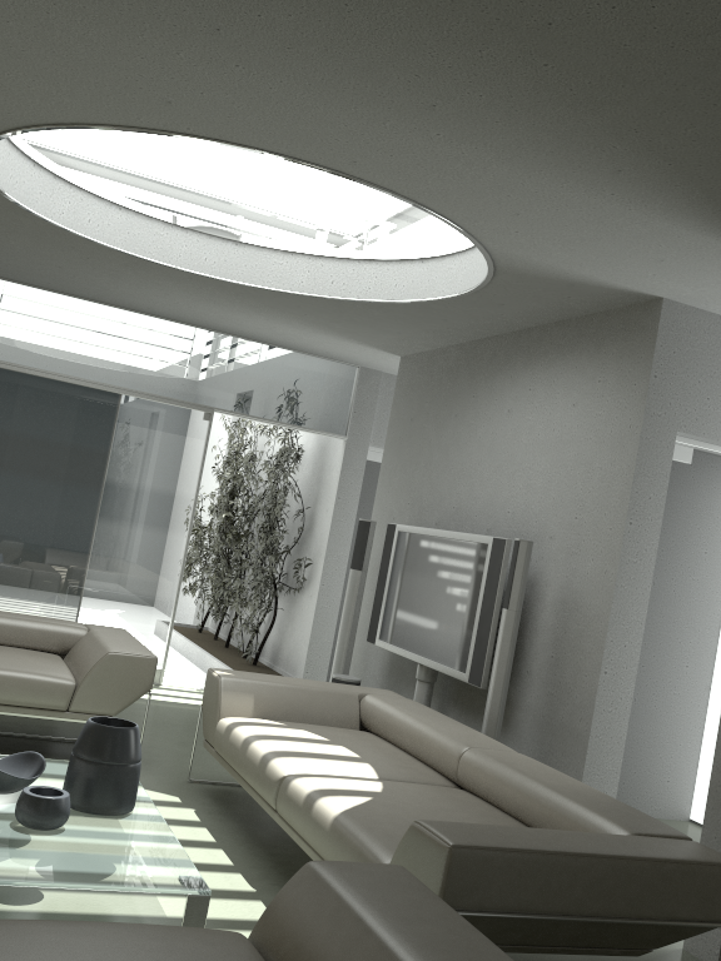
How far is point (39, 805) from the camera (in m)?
3.645
